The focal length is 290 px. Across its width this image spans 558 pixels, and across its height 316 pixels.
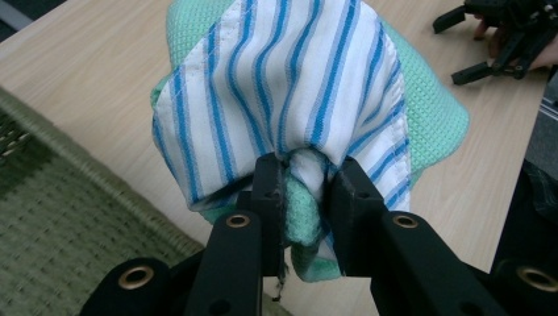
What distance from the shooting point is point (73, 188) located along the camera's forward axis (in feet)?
0.912

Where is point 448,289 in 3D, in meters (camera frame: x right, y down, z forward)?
(0.030, 0.023, 0.050)

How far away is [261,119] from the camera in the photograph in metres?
0.100

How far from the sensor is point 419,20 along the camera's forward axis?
1.391 feet

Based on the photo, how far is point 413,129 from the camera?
0.380 ft

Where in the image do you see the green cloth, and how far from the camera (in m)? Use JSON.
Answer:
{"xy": [432, 112], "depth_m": 0.118}

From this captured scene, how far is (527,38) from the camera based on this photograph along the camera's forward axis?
0.338m

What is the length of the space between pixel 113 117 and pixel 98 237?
0.132m

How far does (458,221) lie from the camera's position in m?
0.307

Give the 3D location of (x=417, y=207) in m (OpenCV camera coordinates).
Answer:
(0.151, 0.053, 0.309)

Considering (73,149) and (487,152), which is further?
(487,152)

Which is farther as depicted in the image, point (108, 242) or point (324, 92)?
point (108, 242)

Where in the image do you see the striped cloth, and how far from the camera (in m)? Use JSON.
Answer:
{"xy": [290, 84], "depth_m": 0.090}

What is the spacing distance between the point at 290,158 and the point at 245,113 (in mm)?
24

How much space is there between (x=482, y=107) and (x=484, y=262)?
0.199 metres

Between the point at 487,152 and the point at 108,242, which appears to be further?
the point at 487,152

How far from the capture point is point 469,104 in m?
0.371

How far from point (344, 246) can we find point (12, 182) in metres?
0.339

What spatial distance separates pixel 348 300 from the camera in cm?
26.7
